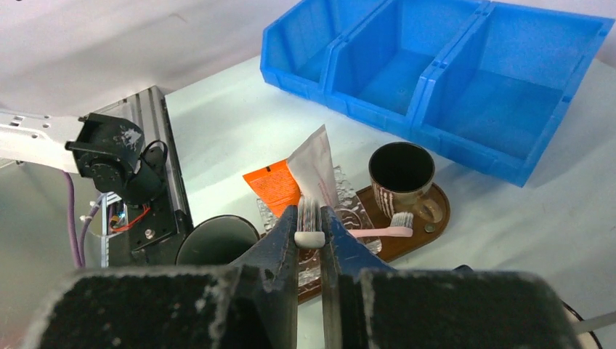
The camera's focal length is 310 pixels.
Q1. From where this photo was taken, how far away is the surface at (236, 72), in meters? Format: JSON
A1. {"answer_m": 0.675}

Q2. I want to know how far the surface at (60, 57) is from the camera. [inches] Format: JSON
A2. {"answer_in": 23.8}

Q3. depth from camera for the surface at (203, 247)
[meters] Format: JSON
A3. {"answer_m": 0.341}

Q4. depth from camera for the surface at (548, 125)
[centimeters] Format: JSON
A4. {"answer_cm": 33.0}

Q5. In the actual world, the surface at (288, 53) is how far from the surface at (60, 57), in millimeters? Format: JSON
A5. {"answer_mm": 444}

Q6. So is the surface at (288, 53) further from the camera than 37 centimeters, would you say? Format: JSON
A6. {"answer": true}

